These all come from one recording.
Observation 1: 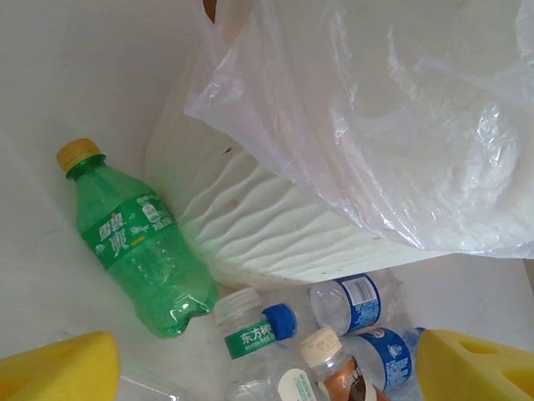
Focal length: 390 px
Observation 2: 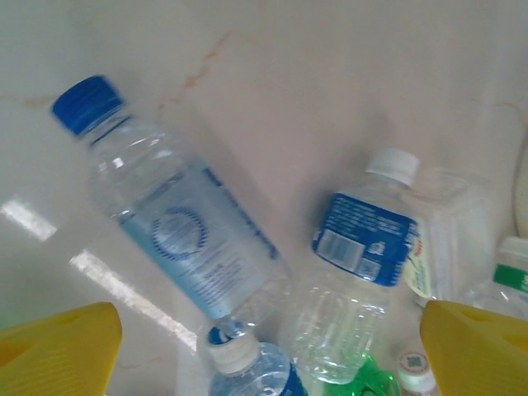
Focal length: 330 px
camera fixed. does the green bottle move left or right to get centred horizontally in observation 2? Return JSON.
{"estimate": "left"}
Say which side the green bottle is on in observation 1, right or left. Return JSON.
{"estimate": "left"}
